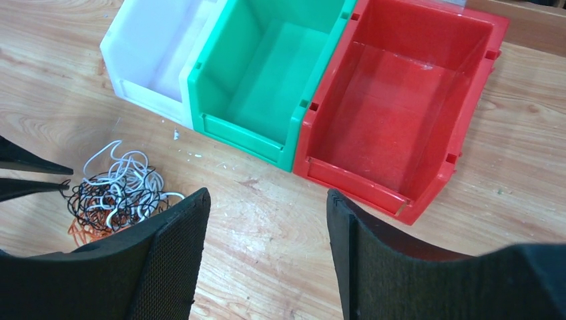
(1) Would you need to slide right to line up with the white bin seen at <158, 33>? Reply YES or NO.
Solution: NO
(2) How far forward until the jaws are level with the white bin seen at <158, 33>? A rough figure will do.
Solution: The white bin seen at <158, 33>: 27 centimetres.
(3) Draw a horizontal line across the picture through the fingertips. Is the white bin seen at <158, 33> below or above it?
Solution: In the picture, the white bin seen at <158, 33> is above the fingertips.
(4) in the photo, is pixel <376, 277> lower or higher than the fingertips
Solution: In the photo, pixel <376, 277> appears lower than the fingertips.
